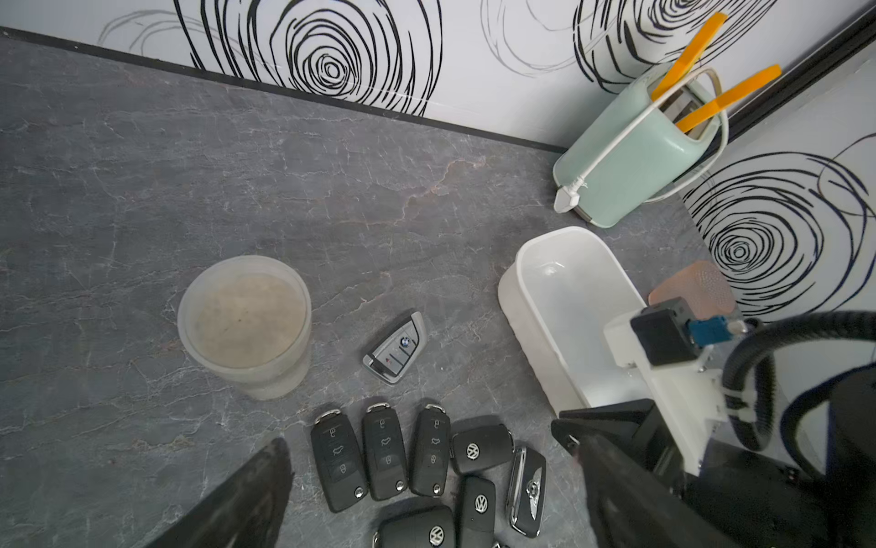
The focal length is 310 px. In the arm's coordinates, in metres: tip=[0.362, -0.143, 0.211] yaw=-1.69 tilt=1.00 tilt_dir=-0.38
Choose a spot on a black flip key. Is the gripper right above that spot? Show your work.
Black flip key: at (479, 489)
Going straight down, the gripper lands at: (351, 448)
Offset right in the image: about 0.118 m
Offset up in the image: about -0.031 m
Image right, in the arm's axes = (cos(yaw), sin(yaw)) = (cos(-1.69), sin(-1.69)) = (-0.119, -0.993)
Image up, in the arm's axes = (-sin(yaw), cos(yaw)) = (0.993, -0.119)
Move = offset right * image right + offset up * image up = 0.118 * (-0.119, -0.993) + (-0.031) * (0.993, -0.119) = (-0.045, -0.113) m
Target = tip + move = (0.362, -0.143) + (-0.045, -0.113) = (0.317, -0.256) m
Distance to move = sqrt((-0.045)^2 + (-0.113)^2) = 0.122 m
Lined up (within 0.02 m)? 0.122 >= 0.02, so no
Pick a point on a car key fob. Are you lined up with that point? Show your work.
Car key fob: at (333, 438)
Going straight down, the gripper lands at: (351, 448)
Offset right in the image: about -0.015 m
Offset up in the image: about 0.007 m
Image right, in the arm's axes = (cos(yaw), sin(yaw)) = (cos(-1.69), sin(-1.69)) = (-0.119, -0.993)
Image up, in the arm's axes = (-sin(yaw), cos(yaw)) = (0.993, -0.119)
Move = offset right * image right + offset up * image up = -0.015 * (-0.119, -0.993) + 0.007 * (0.993, -0.119) = (0.009, 0.014) m
Target = tip + move = (0.362, -0.143) + (0.009, 0.014) = (0.371, -0.129) m
Distance to move = sqrt(0.009^2 + 0.014^2) = 0.017 m
Lined up (within 0.02 m)? 0.017 < 0.02, so yes
